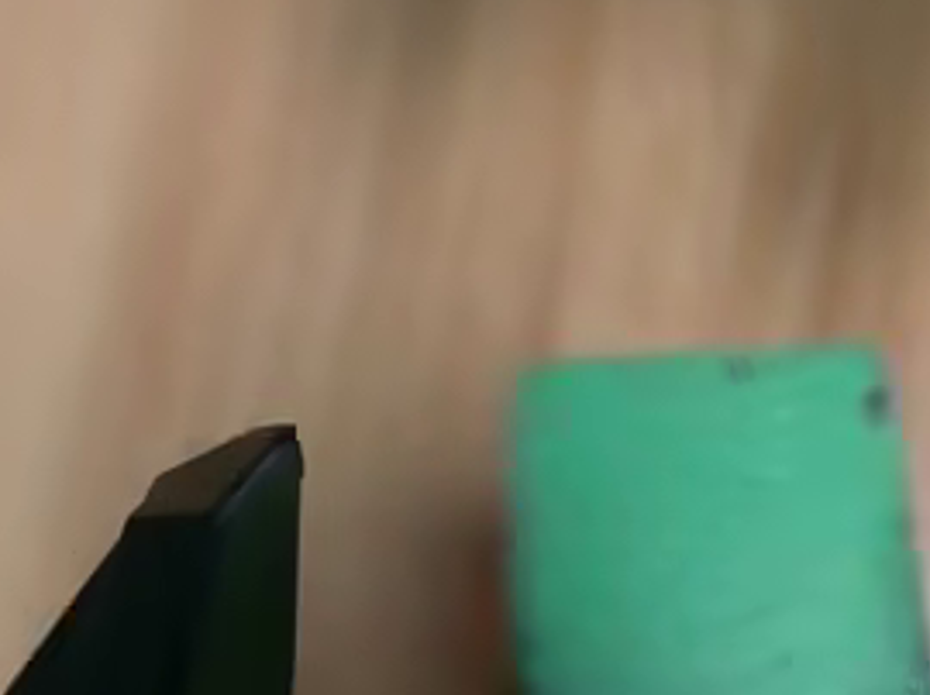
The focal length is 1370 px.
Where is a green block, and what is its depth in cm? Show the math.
Position in the image: (711, 524)
Edge pixels: (512, 576), (911, 546)
Size in pixels = √((911 - 512)² + (576 - 546)²) = 400 px
Real size ≈ 4.2 cm
Distance = focal length · real size / size in pixels = 1370 · 4.2 / 400 = 14.4 cm
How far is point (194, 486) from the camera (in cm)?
10.8
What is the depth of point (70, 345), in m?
0.236
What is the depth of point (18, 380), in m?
0.234
